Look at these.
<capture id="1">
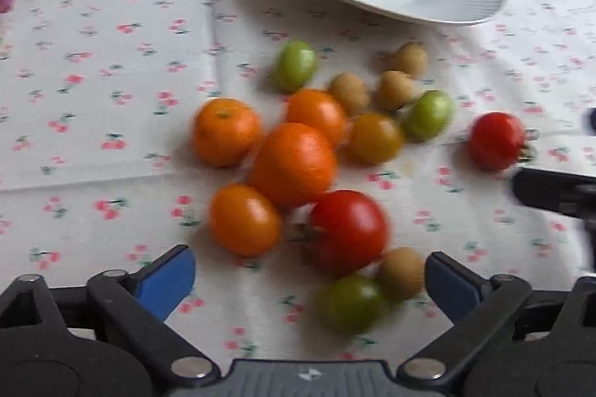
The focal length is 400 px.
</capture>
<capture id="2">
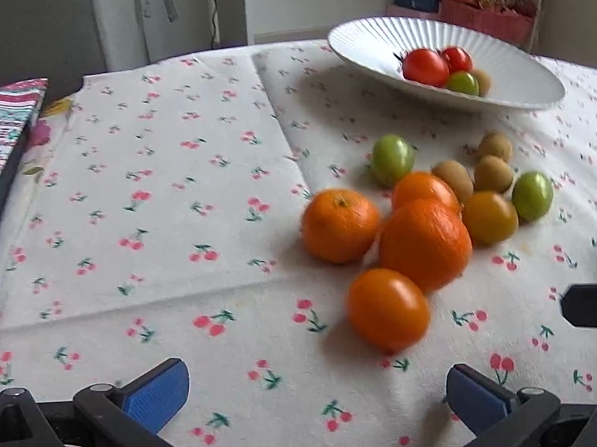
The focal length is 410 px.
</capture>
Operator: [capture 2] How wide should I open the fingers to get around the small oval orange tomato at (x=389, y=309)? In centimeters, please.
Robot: 3.5
